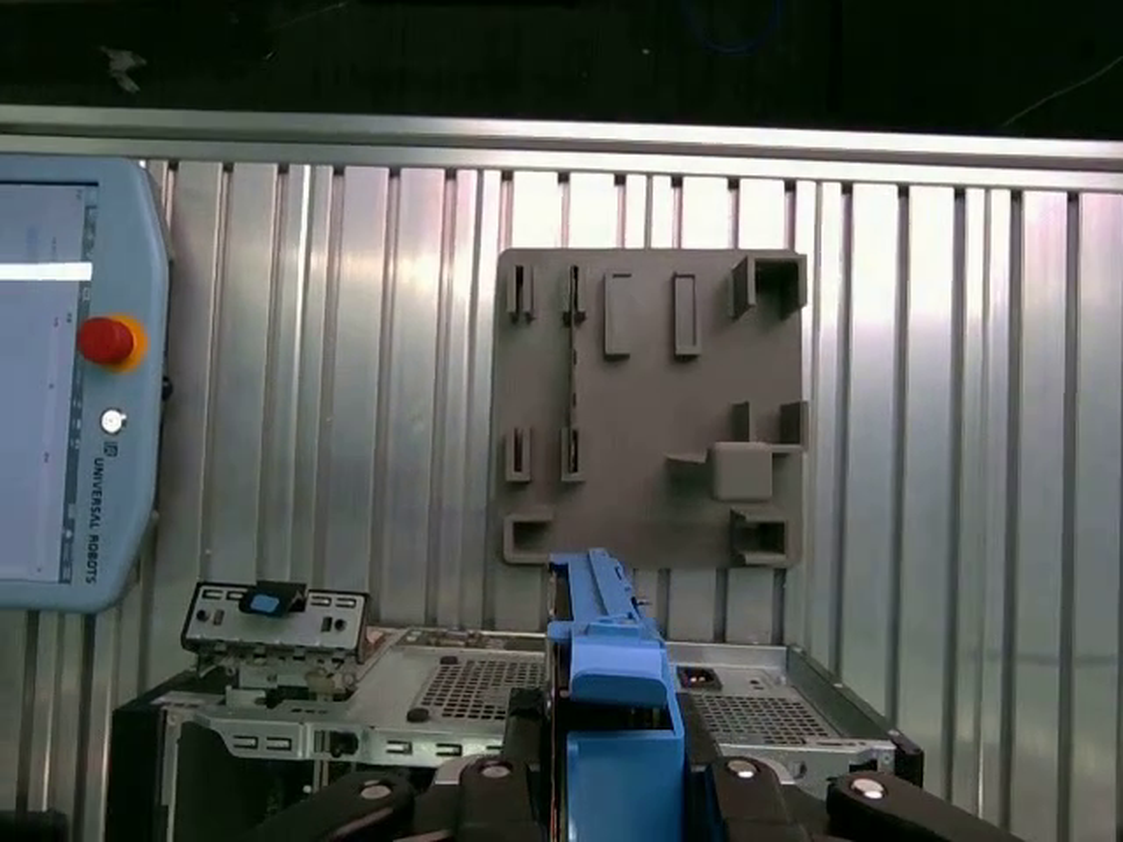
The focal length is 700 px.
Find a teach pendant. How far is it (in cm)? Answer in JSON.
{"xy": [53, 369], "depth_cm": 44.6}
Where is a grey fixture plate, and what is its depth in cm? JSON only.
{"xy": [650, 402], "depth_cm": 46.9}
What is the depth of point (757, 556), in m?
0.43
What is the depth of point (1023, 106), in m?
1.28
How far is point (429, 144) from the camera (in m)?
0.49
